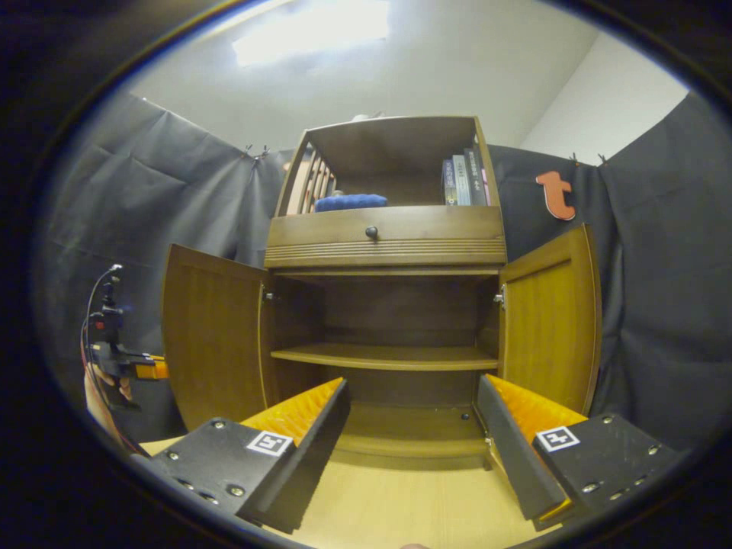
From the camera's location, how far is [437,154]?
82.6cm

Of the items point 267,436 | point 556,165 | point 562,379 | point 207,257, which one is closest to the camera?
point 267,436

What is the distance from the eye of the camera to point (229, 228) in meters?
0.911

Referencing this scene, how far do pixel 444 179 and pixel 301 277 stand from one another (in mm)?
541

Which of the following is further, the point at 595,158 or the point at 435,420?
the point at 595,158

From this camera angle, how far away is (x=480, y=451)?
0.404 m

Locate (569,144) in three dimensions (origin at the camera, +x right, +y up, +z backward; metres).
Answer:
(1.532, 1.228, -1.168)

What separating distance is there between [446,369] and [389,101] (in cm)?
269.2

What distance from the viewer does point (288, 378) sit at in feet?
1.966

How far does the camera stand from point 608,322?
62.0 centimetres

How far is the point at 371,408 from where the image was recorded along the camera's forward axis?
77.0 centimetres

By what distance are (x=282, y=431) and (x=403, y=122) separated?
933 mm

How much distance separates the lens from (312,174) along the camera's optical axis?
86.2 centimetres

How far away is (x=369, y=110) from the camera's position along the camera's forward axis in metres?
2.079

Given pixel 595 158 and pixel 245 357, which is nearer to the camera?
pixel 245 357

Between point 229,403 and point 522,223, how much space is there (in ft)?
3.868

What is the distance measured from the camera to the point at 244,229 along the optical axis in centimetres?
96.4

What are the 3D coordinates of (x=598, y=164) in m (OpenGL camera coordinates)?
(1.406, 0.835, -0.850)

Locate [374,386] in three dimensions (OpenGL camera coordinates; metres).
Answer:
(0.017, -0.466, -0.812)

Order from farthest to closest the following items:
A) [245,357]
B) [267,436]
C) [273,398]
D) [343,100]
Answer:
1. [343,100]
2. [273,398]
3. [245,357]
4. [267,436]

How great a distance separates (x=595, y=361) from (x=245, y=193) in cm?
131.5

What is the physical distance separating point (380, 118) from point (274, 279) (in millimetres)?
693
